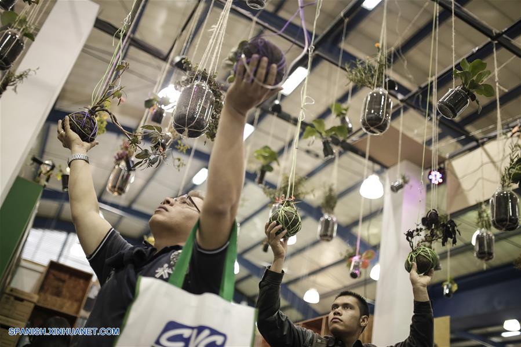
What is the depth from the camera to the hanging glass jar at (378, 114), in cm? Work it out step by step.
Edge pixels: (380, 87), (373, 135)
True size across the line of sight ≈ 30.4 cm
Size in pixels = √((380 - 373)² + (135 - 87)²) = 49 px
Focal length ≈ 450 px
Depth = focal length × true size / size in pixels = 450 × 30.4 / 49 = 279.2 cm
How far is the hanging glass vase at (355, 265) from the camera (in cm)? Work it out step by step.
Edge pixels: (357, 255), (354, 278)
True size across the line of sight ≈ 25.4 cm
Size in pixels = √((357 - 354)² + (278 - 255)²) = 23 px
Depth = focal length × true size / size in pixels = 450 × 25.4 / 23 = 497.0 cm
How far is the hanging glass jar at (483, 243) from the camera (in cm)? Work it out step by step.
Edge pixels: (484, 228), (483, 261)
True size across the line of sight ≈ 27.9 cm
Size in pixels = √((484 - 483)² + (261 - 228)²) = 33 px
Depth = focal length × true size / size in pixels = 450 × 27.9 / 33 = 380.5 cm
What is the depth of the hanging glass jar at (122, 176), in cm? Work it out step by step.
Edge pixels: (131, 158), (113, 194)
True size across the line of sight ≈ 40.0 cm
Size in pixels = √((131 - 113)² + (194 - 158)²) = 40 px
Depth = focal length × true size / size in pixels = 450 × 40.0 / 40 = 450.0 cm
